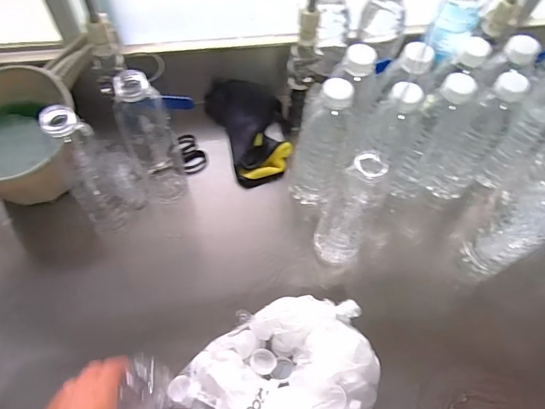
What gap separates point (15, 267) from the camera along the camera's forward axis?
21.95 inches

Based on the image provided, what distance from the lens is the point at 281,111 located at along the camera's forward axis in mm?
702

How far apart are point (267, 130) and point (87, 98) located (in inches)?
10.71

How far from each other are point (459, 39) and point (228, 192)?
0.377 m

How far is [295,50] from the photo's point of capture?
1.923ft

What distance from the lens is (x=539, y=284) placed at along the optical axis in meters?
0.596

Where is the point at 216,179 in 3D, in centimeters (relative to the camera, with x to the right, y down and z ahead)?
(-8.5, -3.4, 64.8)

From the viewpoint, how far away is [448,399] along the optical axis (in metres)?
0.502

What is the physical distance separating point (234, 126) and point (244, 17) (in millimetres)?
179

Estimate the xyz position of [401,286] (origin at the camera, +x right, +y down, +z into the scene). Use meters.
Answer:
(0.223, 0.146, 0.725)

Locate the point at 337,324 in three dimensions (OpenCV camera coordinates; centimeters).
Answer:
(7.9, 14.7, 49.5)

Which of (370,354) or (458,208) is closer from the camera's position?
(370,354)

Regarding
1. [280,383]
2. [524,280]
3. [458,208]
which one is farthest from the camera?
[458,208]

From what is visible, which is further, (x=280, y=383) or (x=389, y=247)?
(x=389, y=247)

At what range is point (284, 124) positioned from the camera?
71.5cm

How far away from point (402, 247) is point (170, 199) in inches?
15.38

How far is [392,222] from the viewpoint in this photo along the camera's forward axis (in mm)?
712

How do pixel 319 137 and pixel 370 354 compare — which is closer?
pixel 370 354

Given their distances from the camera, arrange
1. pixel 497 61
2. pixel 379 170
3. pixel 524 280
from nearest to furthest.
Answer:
pixel 379 170 < pixel 497 61 < pixel 524 280

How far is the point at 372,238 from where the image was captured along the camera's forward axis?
2.391ft

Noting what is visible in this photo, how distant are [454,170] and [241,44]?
35.7cm

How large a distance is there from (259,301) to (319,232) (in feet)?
0.403

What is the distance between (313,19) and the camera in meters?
0.545
